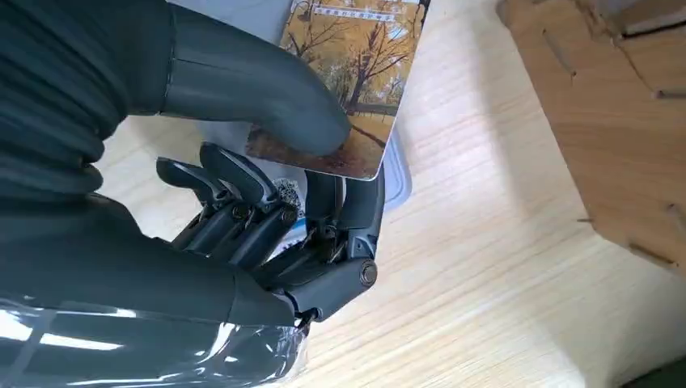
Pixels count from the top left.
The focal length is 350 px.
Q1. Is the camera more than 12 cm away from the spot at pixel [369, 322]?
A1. Yes

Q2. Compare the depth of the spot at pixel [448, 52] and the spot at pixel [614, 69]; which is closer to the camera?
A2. The spot at pixel [614, 69]

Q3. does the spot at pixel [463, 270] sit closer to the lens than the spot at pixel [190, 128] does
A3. No

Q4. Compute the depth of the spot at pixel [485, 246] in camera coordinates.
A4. 22.0 cm

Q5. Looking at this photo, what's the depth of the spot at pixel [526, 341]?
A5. 24.7 cm

